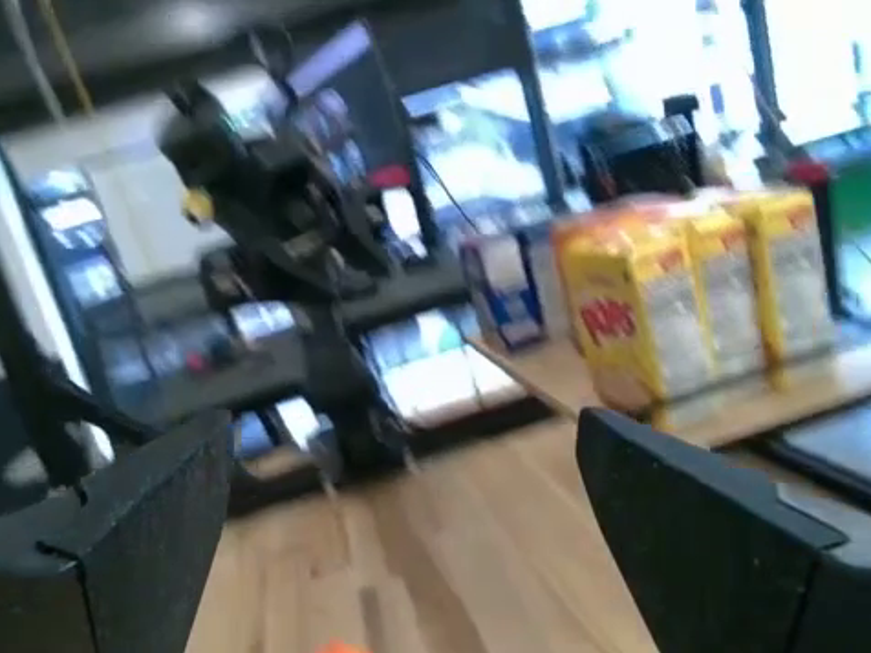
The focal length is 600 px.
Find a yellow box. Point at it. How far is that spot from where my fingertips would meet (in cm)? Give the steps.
Where the fingertips would meet: at (413, 431), depth ≈ 10.9 cm
Yellow box: at (630, 277), depth ≈ 35.5 cm
Ahead = object depth - fingertip depth = 35.5 - 10.9 = 24.6 cm
Right of the fingertips ≈ 15.3 cm
Down from the fingertips ≈ -5.0 cm
Straight-line distance = sqrt(ahead^2 + right^2 + down^2) = sqrt(24.6^2 + 15.3^2 + (-5.0)^2) = 29.4 cm
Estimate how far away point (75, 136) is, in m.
3.378
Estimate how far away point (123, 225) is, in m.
3.248
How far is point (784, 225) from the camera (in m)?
0.365
